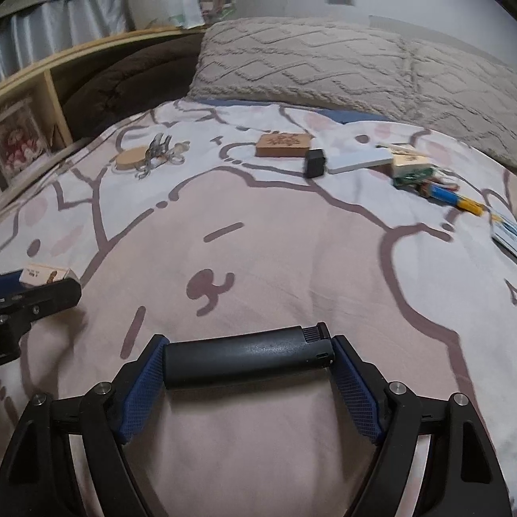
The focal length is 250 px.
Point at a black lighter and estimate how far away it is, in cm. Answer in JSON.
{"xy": [247, 356], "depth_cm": 10.0}
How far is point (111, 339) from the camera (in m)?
0.13
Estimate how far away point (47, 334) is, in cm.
13.6
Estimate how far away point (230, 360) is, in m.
0.10
